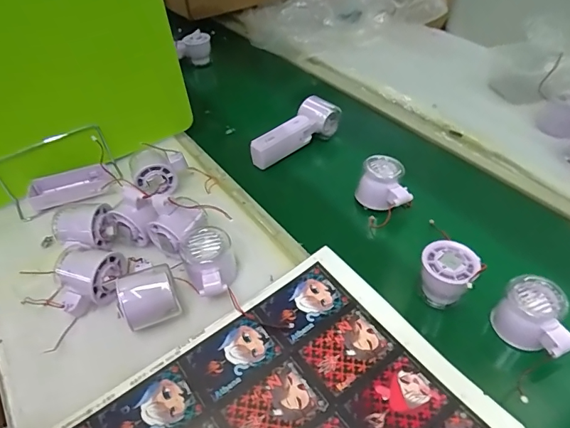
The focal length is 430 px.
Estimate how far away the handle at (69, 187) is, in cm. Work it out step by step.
Edge pixels: (27, 199), (111, 176)
Physical size ~ 12.5 cm
Size in pixels = sqrt((111 - 27)**2 + (199 - 176)**2) = 87 px
Depth = focal length * physical size / size in pixels = 430 * 12.5 / 87 = 61.8 cm
